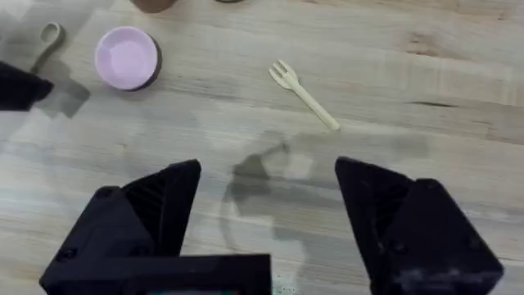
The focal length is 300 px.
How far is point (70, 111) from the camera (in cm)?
38.4
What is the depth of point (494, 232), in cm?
35.8
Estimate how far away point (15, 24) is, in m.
0.389
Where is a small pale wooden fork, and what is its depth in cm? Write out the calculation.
Position in the image: (303, 93)
Opposite edges: (272, 63), (338, 129)
Span in the image = sqrt((338 - 272)^2 + (129 - 63)^2) = 93 px
True span ≈ 11.4 cm
Depth = focal length * true span / span in the image = 300 * 11.4 / 93 = 36.8 cm
